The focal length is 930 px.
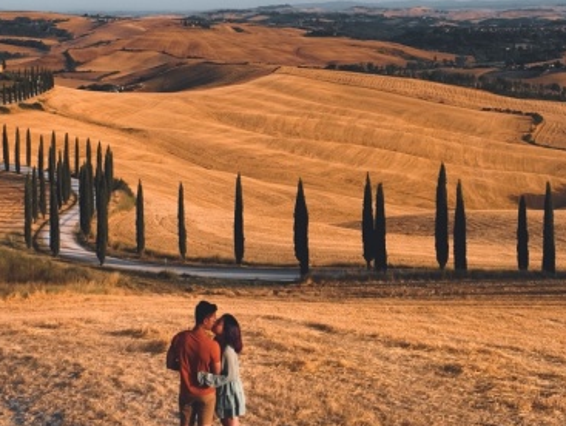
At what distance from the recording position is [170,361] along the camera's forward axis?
41.4ft

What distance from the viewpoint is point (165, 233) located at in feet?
188

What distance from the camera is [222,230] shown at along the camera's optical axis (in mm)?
59631

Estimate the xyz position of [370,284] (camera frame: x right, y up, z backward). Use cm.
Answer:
(410, -335, -4462)

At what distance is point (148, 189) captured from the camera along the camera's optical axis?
7215 cm

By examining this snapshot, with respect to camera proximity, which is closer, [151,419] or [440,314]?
[151,419]

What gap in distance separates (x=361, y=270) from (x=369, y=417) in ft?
106

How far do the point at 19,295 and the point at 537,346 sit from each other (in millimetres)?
19796

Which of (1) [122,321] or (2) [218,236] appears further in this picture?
(2) [218,236]

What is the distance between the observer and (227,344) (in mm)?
12663

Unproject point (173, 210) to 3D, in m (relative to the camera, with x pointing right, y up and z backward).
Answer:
(-7.61, 0.15, -64.14)

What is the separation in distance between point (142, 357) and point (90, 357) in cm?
116

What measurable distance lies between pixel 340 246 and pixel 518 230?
11.1 meters

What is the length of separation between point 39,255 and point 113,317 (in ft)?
72.2

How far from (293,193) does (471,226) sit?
20.0m

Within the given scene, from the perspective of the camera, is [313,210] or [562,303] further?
[313,210]

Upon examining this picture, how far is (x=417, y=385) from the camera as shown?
18.9m

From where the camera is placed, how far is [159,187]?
244 feet

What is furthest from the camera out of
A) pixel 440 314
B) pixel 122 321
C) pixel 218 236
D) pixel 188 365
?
pixel 218 236

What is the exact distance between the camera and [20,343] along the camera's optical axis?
22040 millimetres

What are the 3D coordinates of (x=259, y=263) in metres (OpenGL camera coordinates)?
(-1.30, -2.73, -51.19)

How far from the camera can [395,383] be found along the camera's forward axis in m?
18.9

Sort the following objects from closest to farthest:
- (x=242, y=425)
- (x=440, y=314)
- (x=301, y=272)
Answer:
(x=242, y=425)
(x=440, y=314)
(x=301, y=272)
